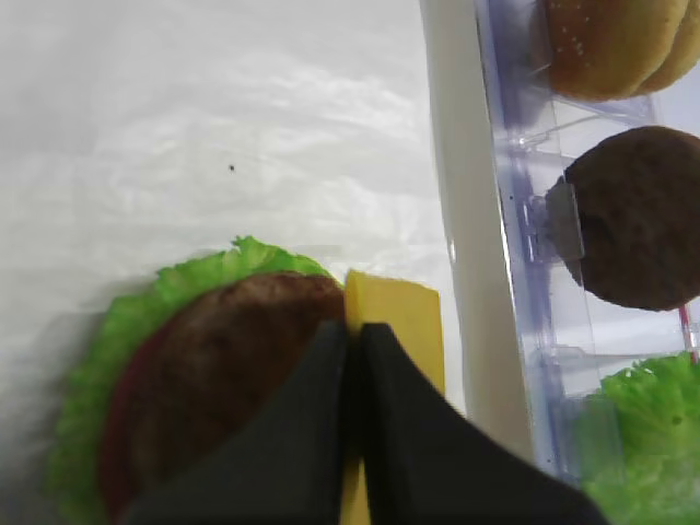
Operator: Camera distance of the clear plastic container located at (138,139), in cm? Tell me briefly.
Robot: Approximately 18.2 cm.
